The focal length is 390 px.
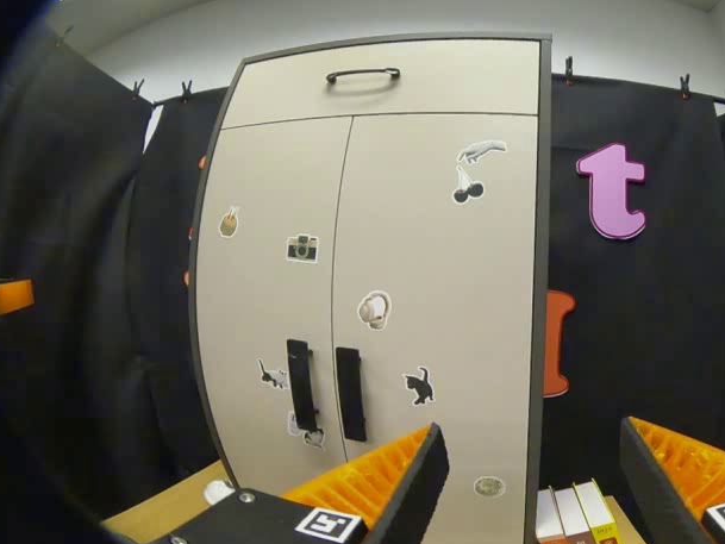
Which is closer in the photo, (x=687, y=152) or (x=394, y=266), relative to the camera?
(x=394, y=266)

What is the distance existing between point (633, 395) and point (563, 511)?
0.439 meters

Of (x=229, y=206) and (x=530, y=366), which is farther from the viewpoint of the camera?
(x=229, y=206)

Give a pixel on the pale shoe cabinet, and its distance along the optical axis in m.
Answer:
[379,286], 0.482 m

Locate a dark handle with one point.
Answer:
[363,73]

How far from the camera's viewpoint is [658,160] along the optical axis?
2.402ft

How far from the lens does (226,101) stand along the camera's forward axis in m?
0.639

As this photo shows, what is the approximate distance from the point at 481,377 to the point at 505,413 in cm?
6.4

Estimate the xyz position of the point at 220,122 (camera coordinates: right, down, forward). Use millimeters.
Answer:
(-293, -292, 636)

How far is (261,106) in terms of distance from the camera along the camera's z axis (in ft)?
2.016

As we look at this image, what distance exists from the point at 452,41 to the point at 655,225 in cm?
70.0

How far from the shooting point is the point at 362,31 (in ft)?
5.423

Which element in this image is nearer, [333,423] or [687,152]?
[333,423]

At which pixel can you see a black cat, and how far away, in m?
(417,385), 0.462 m

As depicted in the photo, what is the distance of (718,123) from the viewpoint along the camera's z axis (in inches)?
26.39

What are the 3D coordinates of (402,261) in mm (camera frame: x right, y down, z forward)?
(50, -15, 475)

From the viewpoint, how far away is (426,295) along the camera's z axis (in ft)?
1.516

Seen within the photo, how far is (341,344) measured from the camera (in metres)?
0.499

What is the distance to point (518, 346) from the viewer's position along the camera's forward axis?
0.429 m

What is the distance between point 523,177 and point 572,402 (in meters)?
0.663
